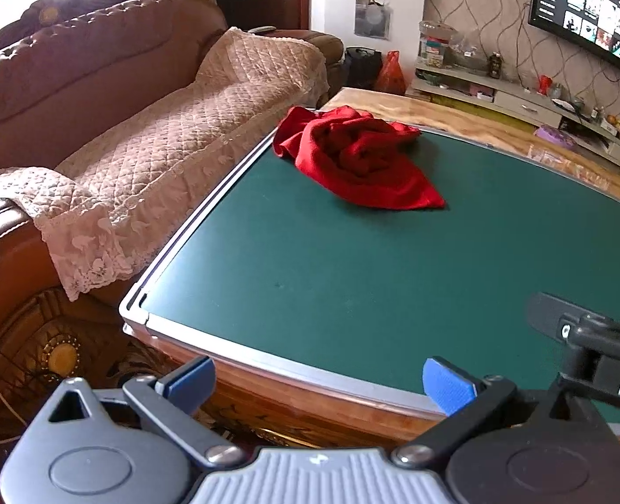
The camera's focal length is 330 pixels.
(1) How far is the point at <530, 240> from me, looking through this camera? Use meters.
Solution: 0.412
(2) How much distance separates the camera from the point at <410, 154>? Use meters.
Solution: 0.564
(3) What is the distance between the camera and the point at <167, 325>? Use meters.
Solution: 0.317
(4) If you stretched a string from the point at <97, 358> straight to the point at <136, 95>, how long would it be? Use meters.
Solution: 1.033
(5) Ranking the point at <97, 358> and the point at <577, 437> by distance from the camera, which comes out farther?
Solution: point at <97, 358>
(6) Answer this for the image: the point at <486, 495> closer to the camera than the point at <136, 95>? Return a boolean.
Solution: true
